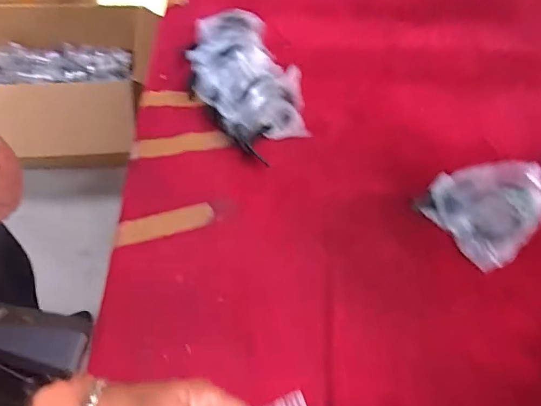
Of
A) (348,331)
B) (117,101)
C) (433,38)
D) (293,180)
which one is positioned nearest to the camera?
(348,331)

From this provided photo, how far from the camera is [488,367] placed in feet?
1.615

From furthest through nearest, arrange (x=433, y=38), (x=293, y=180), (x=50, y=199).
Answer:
(x=50, y=199) > (x=433, y=38) > (x=293, y=180)

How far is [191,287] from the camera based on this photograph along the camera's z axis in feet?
1.711

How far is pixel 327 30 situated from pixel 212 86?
16.25 inches

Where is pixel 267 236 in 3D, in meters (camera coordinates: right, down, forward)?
(-0.005, 0.045, 0.568)

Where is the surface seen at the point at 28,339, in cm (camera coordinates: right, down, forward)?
(-14.0, 7.9, 23.5)

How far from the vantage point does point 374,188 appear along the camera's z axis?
25.47 inches

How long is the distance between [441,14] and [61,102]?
1.057 meters

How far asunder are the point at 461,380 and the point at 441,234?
194 mm

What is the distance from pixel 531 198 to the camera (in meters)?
0.556

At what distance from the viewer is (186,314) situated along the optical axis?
509mm

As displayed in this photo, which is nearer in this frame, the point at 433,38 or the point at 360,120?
the point at 360,120

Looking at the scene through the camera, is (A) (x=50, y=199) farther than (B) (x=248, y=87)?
Yes

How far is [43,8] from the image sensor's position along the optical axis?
1638 mm

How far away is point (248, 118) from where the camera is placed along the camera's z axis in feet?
2.134

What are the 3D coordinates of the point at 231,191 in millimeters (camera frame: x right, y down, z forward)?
(-57, -16, 596)

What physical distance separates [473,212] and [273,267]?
27.2 cm

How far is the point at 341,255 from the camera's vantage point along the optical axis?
0.578m

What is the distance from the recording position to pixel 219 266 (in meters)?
0.535

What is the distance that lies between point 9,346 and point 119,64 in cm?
150.6

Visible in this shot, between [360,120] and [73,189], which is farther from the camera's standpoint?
[73,189]

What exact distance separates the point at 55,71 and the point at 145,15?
39.3 centimetres
